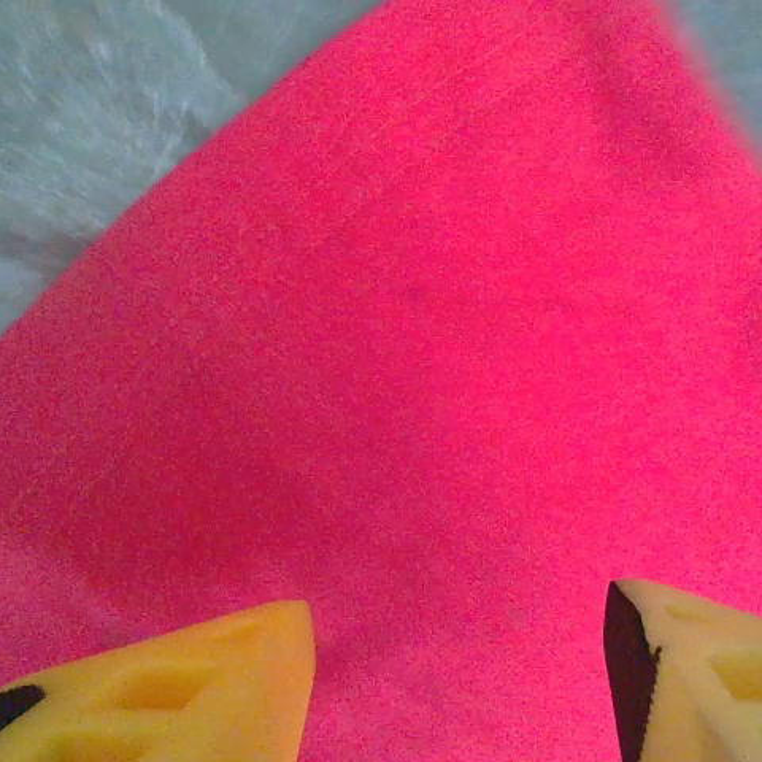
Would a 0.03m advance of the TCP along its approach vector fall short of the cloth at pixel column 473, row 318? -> Yep.
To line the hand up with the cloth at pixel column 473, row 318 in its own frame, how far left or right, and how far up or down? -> Right 0.003m and up 0.031m.
